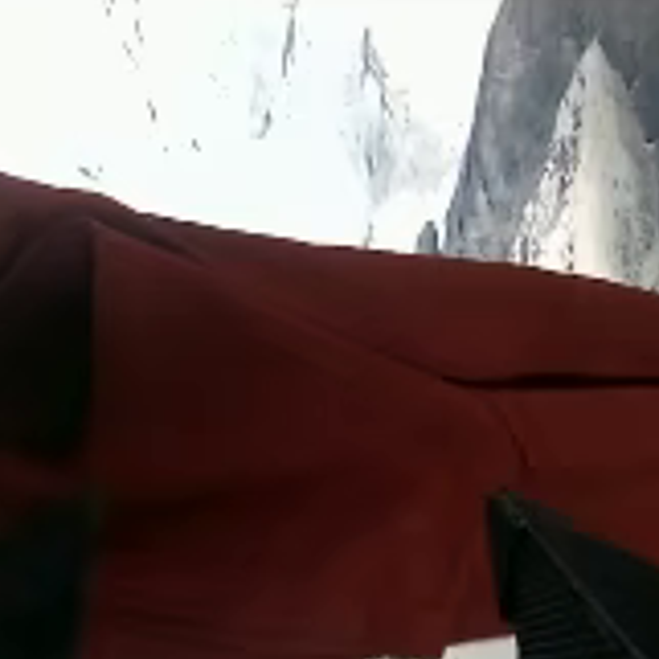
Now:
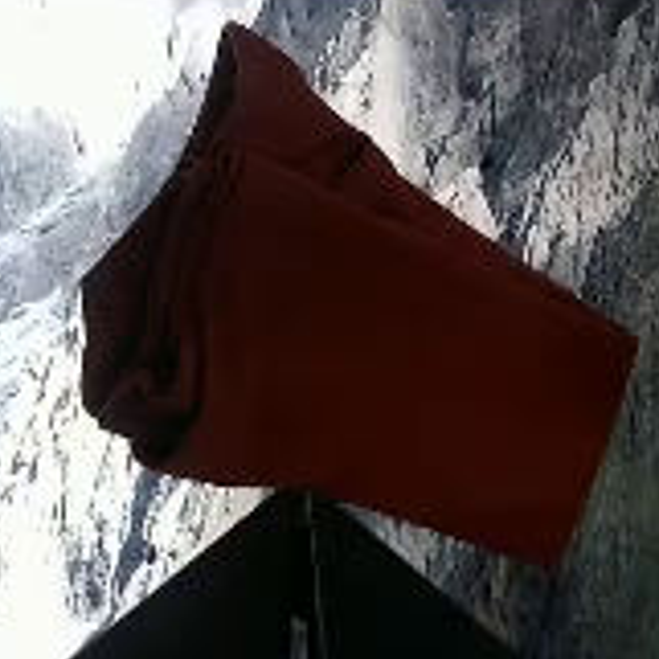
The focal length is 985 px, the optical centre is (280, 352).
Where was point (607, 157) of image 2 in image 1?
out of view
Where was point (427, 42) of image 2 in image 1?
[629, 184]
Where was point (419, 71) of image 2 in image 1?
[623, 219]
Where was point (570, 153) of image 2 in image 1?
out of view
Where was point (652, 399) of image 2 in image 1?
out of view
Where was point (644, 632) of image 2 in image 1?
out of view
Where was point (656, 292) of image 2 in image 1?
out of view
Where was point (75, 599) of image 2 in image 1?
out of view
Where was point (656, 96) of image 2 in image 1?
out of view
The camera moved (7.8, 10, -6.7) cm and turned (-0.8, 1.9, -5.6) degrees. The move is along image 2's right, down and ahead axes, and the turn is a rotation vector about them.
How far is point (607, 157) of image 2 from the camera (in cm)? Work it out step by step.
In image 1: out of view, so can't triangulate
Depth by eye ≈ 62.9 cm
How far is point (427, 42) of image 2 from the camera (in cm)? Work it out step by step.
In image 1: (629, 184)
Lens distortion: small
Without the rotation = (629, 184) rotated by (0.8, -1.9, 5.6) degrees = (609, 205)
Parallax in x = 609 - 427 = 182 px
Pixels from centre = 609 - 280 = 329 px
Depth = (focal length · move right - pixels from centre · move ahead) / parallax = (985 · 7.8 - 329 · (-6.7)) / 182 = (7683 - (-2204.3)) / 182 = 9887.3 / 182 = 54.3 cm
